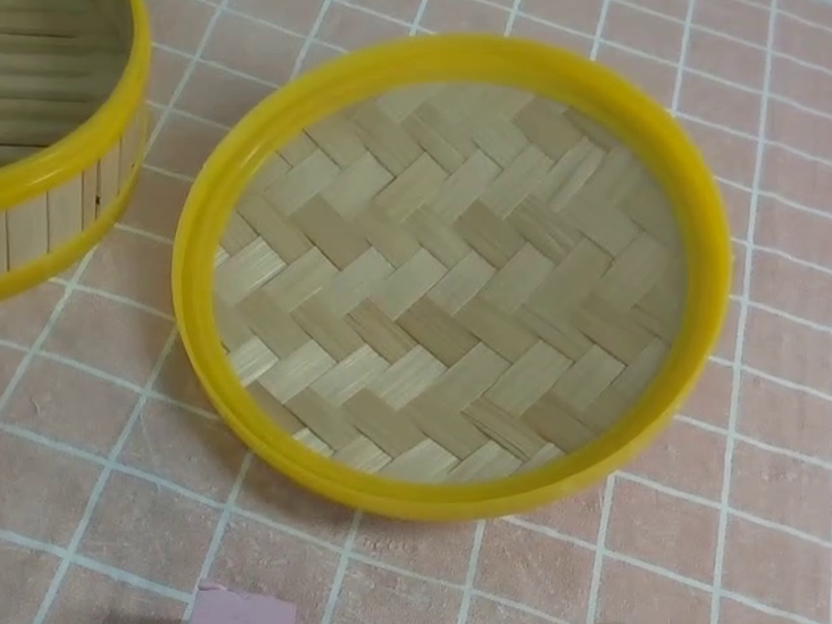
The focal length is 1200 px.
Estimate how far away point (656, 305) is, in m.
0.483
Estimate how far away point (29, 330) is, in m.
0.497
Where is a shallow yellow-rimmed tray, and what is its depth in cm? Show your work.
Position in the image: (453, 252)
Edges: (174, 277), (728, 277)
Span in pixels = 728 - 174 = 554 px
Physical span ≈ 22.4 cm
Depth = focal length · physical span / span in pixels = 1200 · 22.4 / 554 = 48.5 cm
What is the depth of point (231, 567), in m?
0.450
